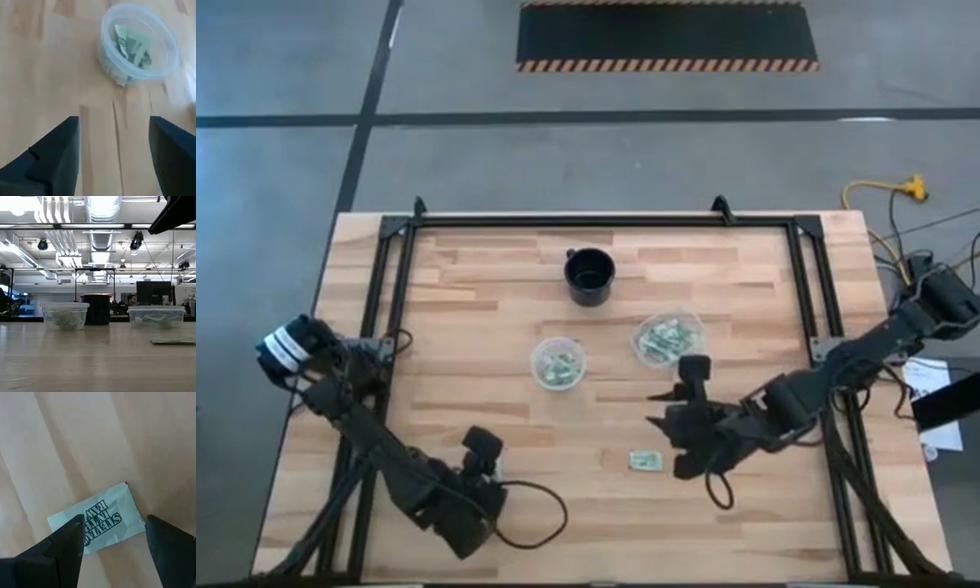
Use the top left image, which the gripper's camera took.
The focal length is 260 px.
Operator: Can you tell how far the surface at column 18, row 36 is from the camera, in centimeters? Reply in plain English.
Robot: The range from the camera to the surface at column 18, row 36 is 30 cm.
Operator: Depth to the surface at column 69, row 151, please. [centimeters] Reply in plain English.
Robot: The range from the camera to the surface at column 69, row 151 is 8 cm.
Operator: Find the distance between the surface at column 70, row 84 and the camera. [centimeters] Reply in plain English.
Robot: In camera coordinates, the surface at column 70, row 84 has a depth of 30 cm.
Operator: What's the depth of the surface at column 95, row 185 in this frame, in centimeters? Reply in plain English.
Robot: In this image, the depth of the surface at column 95, row 185 is roughly 26 cm.
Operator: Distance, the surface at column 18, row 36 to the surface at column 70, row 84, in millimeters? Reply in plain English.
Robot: The distance separating the surface at column 18, row 36 and the surface at column 70, row 84 is roughly 81 mm.
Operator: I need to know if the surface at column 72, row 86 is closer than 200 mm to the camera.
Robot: No
